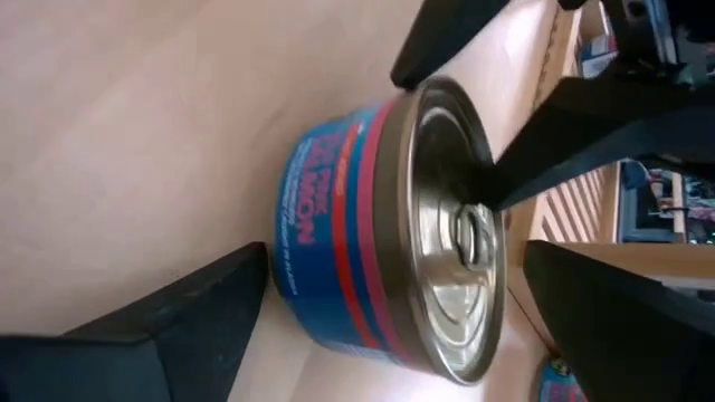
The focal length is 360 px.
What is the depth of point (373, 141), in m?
0.093
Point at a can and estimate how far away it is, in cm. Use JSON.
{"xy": [391, 275], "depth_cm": 8.3}
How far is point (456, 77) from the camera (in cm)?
20.2
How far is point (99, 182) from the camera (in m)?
0.079
